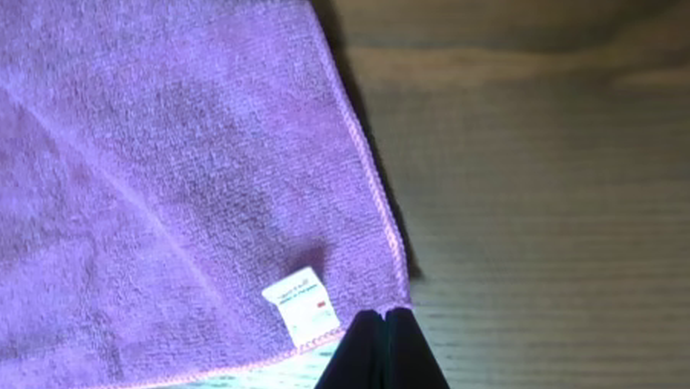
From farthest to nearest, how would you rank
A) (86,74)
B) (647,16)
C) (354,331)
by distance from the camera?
(86,74)
(647,16)
(354,331)

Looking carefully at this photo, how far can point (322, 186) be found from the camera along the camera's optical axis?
0.664 ft

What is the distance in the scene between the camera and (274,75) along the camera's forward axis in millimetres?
196

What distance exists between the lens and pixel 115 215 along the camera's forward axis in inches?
8.82

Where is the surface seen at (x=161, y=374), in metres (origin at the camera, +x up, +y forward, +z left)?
(-0.078, 0.226, 0.079)

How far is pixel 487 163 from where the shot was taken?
7.57 inches

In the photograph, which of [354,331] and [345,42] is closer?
[354,331]

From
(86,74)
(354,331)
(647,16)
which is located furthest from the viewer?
(86,74)

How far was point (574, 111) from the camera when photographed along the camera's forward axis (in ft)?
0.600

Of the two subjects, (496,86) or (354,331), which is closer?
(354,331)

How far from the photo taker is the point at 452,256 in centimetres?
20.0

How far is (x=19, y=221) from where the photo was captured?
23.7cm

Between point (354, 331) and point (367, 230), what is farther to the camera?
point (367, 230)

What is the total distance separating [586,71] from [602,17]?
2.1 centimetres

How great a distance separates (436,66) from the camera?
0.192 m

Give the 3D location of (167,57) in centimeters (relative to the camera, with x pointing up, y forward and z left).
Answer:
(5.4, 19.5, 6.9)

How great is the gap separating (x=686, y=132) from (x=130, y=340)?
0.244 m

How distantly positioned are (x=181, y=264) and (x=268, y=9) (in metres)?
0.111

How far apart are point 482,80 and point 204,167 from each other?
4.50 inches

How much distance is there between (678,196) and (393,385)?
0.165m

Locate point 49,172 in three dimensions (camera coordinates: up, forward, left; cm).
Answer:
(1.0, 23.0, 13.1)

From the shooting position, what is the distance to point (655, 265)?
18.3 centimetres

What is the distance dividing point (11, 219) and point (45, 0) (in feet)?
0.338
